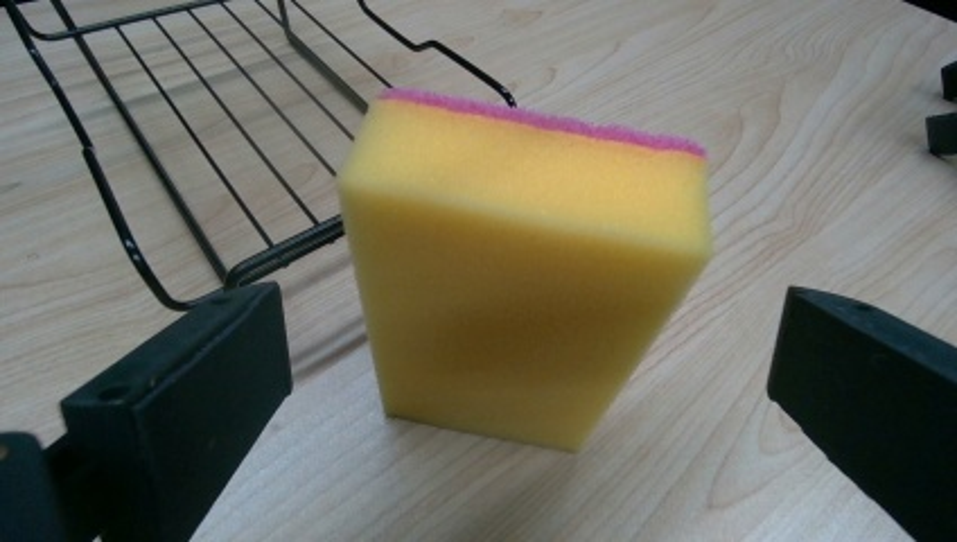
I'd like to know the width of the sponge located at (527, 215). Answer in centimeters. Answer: The sponge located at (527, 215): about 7 cm.
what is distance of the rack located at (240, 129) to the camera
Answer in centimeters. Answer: 26 cm from the camera.
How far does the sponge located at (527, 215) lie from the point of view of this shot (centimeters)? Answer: 9 cm from the camera.
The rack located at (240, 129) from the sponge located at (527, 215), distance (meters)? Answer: About 0.22 m apart.
